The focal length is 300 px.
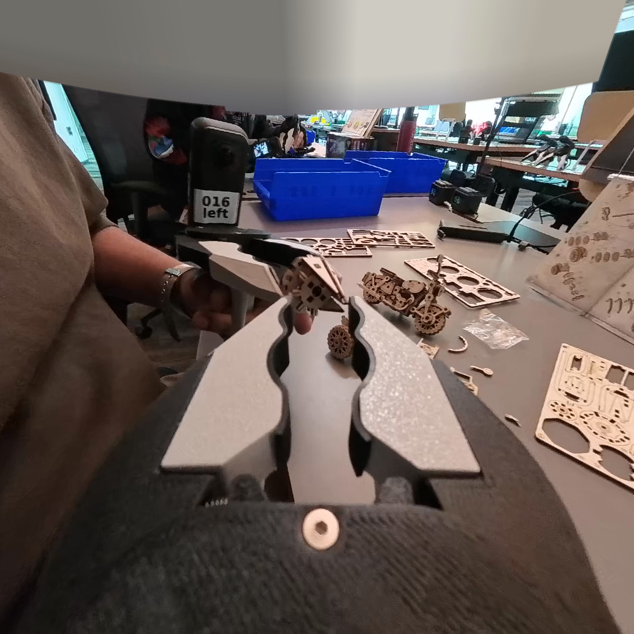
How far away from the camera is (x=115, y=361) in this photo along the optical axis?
0.762ft

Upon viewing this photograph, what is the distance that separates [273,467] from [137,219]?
4.287ft

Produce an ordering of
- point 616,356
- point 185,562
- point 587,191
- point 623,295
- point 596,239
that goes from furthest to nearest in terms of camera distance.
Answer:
point 587,191 → point 596,239 → point 623,295 → point 616,356 → point 185,562

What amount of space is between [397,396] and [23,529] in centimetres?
18.7

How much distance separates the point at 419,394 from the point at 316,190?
0.66 m

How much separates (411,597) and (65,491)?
196mm

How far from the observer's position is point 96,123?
109.4 centimetres

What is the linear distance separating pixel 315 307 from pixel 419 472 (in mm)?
111

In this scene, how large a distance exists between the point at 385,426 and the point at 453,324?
1.100 ft

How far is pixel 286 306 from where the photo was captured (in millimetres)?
123

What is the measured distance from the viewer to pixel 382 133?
2639mm

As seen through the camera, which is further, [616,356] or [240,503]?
[616,356]

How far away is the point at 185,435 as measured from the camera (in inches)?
2.73

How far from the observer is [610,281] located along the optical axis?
378 mm

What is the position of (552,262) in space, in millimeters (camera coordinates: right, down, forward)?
(344, -78, 428)

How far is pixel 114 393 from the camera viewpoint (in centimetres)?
21.5

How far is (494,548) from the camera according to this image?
46 millimetres

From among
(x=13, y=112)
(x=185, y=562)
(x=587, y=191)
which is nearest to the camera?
(x=185, y=562)

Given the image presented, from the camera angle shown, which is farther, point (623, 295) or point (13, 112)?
point (623, 295)

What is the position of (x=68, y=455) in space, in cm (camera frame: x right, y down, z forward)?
(-14.1, 7.9, 16.9)

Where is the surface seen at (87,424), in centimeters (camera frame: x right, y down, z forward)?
(-14.4, 6.8, 18.8)

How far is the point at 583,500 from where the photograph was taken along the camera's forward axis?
19.7 centimetres

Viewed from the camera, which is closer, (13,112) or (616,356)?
(13,112)
